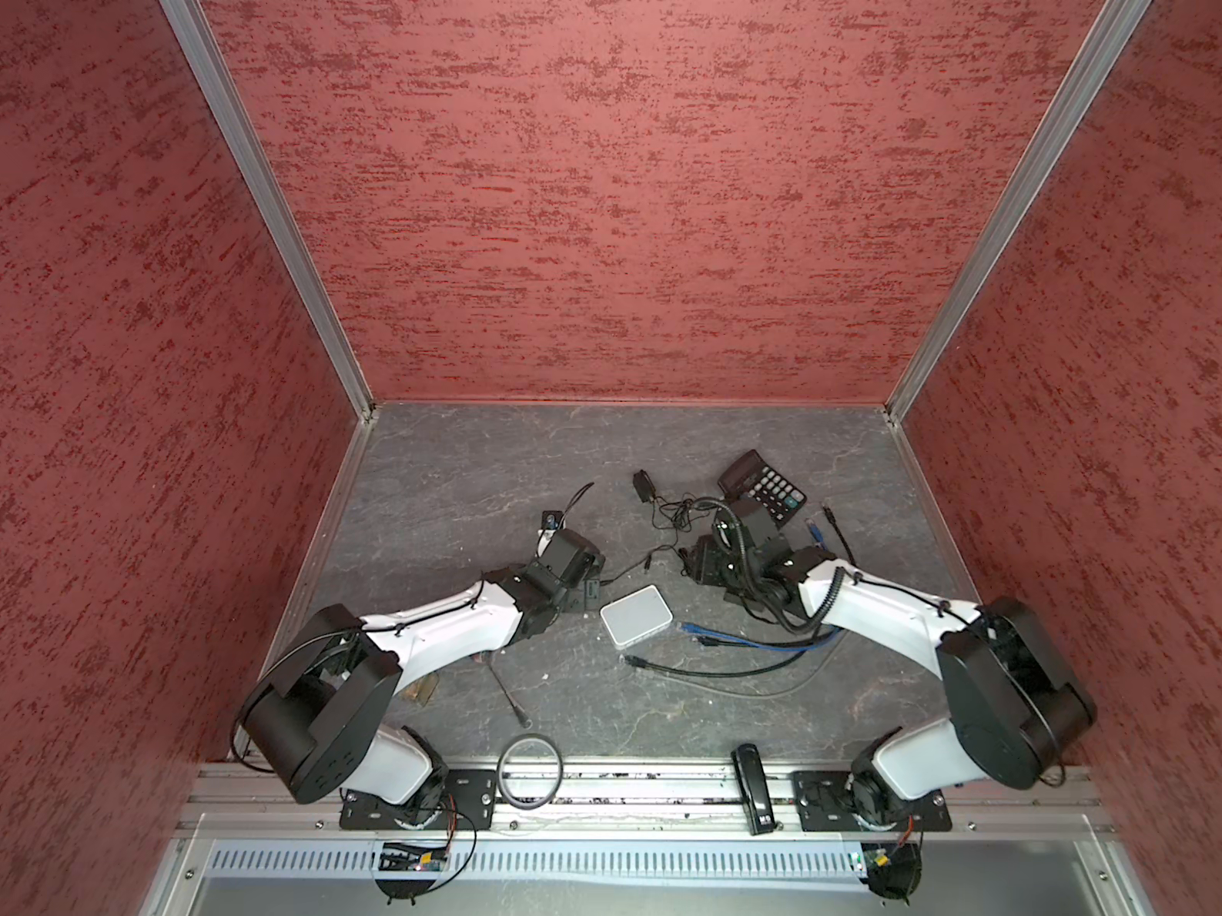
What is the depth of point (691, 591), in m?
0.945
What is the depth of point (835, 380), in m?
1.227
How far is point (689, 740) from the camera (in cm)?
80.8
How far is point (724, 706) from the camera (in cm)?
84.0
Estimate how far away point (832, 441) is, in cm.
119.4
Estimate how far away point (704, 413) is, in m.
1.236
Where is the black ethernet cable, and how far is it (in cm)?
(798, 656), 89.0 cm
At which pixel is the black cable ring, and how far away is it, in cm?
(557, 752), 78.3 cm
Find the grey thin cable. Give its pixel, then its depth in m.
(818, 673), 0.868 m
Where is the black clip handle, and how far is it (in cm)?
(748, 763), 74.9 cm
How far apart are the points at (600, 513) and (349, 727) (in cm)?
66.3
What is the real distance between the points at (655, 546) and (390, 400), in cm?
69.8
